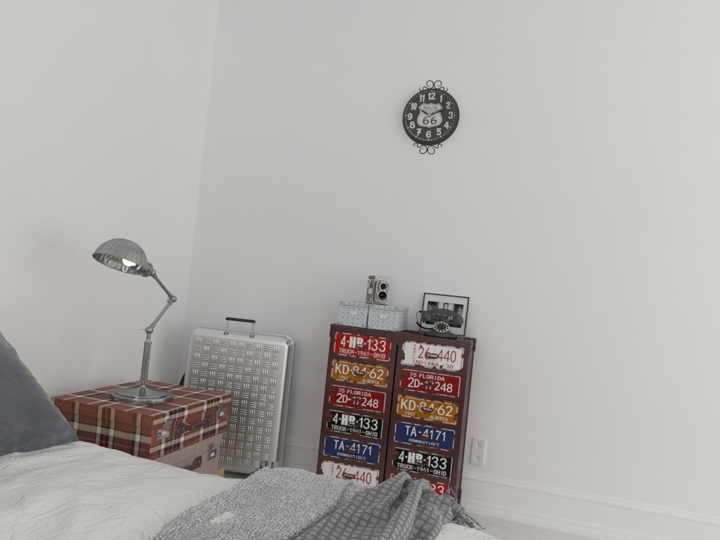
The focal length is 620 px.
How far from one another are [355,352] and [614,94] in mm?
1928

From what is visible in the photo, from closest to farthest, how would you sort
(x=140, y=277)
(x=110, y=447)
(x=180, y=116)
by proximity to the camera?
(x=110, y=447) < (x=140, y=277) < (x=180, y=116)

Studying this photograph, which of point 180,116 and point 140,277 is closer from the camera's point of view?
point 140,277

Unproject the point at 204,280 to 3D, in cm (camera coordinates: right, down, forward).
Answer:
(-98, 7, 392)

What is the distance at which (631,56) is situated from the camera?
3.27 metres

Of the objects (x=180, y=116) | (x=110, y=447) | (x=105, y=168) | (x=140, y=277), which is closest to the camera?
(x=110, y=447)

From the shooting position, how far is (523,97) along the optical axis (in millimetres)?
3416

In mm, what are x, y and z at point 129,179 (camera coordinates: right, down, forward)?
(-1223, -480, 3313)

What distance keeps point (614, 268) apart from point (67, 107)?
9.15 feet

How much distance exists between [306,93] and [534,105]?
134cm

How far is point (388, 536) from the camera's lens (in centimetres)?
137

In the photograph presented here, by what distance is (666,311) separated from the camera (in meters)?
3.16

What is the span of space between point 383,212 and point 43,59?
1.85m

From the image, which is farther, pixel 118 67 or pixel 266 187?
pixel 266 187

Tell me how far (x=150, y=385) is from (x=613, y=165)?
2.63 meters

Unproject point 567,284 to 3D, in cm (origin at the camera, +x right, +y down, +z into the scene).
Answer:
(110, 8, 330)

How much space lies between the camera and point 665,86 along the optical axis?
3.21 meters

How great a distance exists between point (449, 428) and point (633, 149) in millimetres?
1730

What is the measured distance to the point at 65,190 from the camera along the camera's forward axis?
2.89 meters

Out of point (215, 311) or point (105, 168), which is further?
point (215, 311)

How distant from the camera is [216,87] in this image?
3965mm

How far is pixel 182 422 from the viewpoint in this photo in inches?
107

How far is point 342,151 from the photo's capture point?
3702mm
